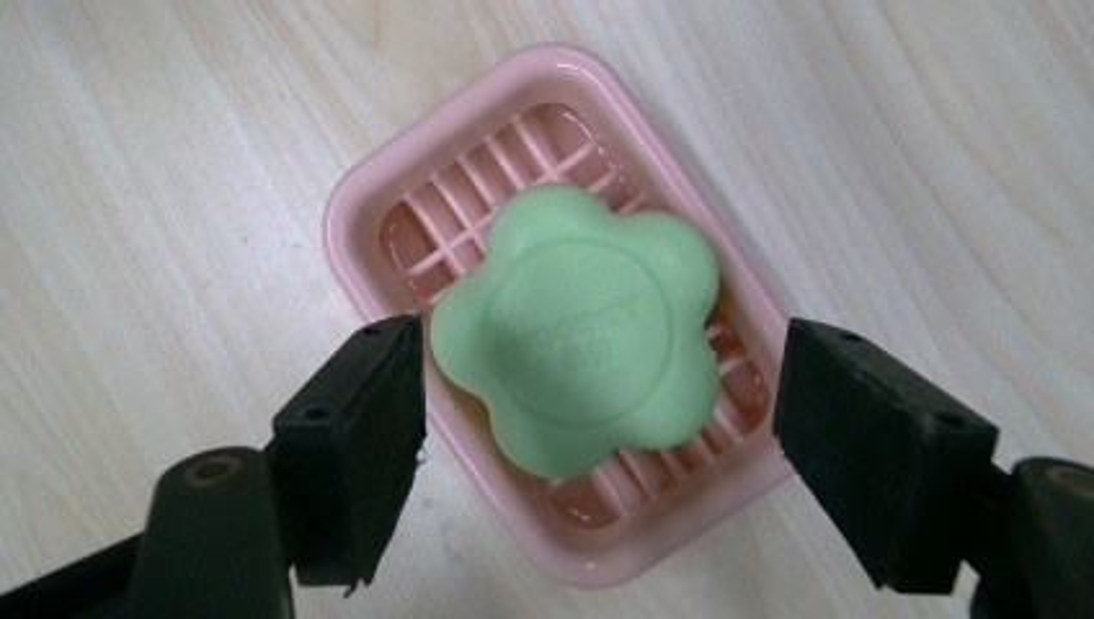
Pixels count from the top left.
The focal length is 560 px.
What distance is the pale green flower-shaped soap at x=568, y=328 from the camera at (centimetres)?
11.6cm
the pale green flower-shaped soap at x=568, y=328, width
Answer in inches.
2.3in
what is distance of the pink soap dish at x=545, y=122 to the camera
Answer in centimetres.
15.0cm
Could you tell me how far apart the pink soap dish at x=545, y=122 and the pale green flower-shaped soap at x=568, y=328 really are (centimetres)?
6.4cm
